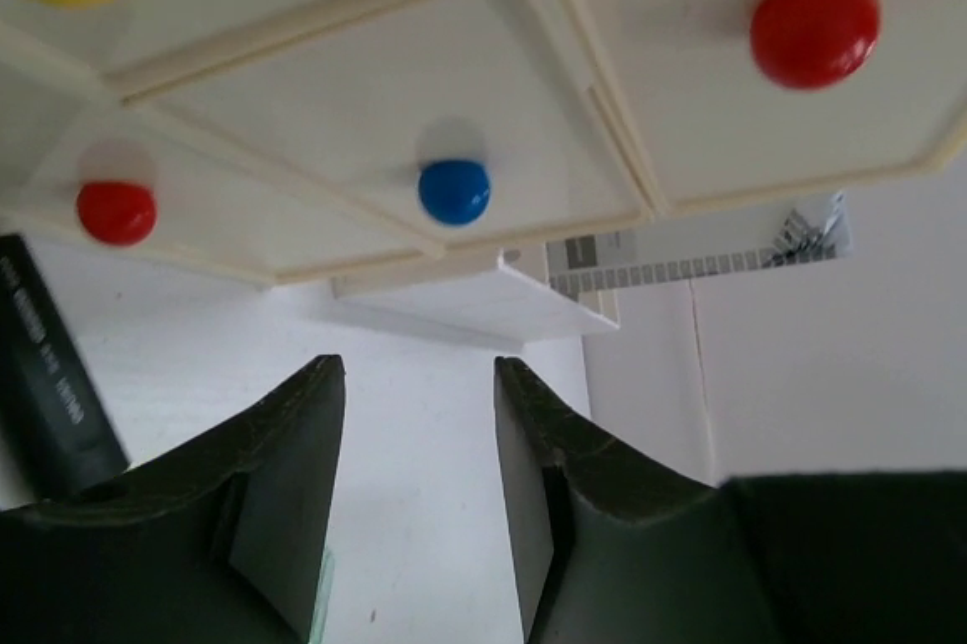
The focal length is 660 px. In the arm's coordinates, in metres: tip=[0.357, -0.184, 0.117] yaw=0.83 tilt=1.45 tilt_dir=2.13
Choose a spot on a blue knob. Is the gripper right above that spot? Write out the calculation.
Blue knob: pixel (454, 191)
Going straight down, the gripper lands at: (114, 410)
Gap right in the picture ≈ 0.003 m
Gap up in the picture ≈ 0.046 m
Picture right, in the arm's axes = (cos(yaw), sin(yaw)) = (cos(0.83), sin(0.83)) = (0.675, 0.738)
Picture up, in the arm's axes = (-sin(yaw), cos(yaw)) = (-0.738, 0.675)
Move = gap right × picture right + gap up × picture up = 0.003 × (0.675, 0.738) + 0.046 × (-0.738, 0.675) = (-0.032, 0.033) m
Goal = tip + move = (0.357, -0.184) + (-0.032, 0.033) = (0.325, -0.151) m
Length of the move = √((-0.032)² + 0.033²) = 0.046 m
Lined up (within 0.02 m)? 0.046 ≥ 0.02, so no
